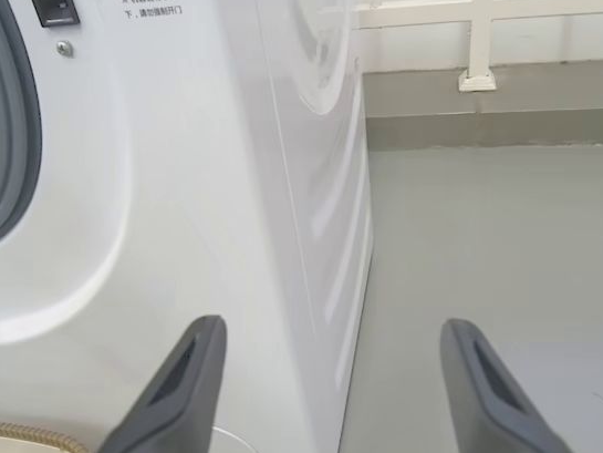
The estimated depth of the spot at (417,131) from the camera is 1.024 m.
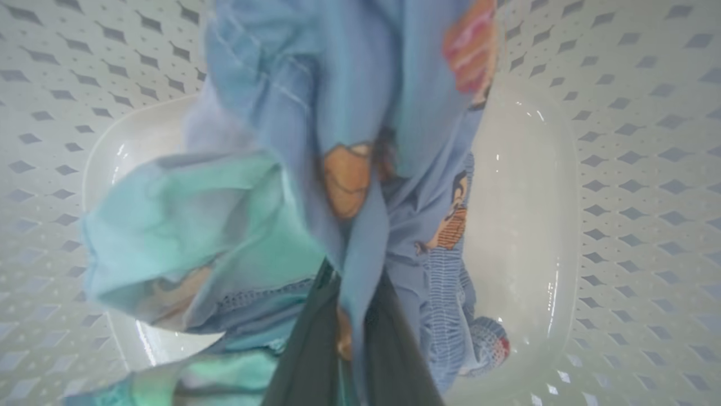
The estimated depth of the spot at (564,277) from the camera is 0.136 m.
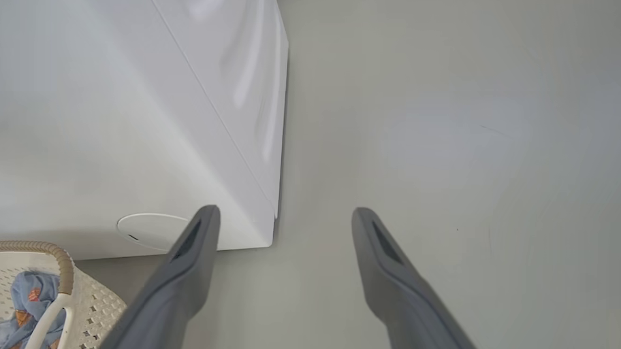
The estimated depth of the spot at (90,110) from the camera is 0.198 m.
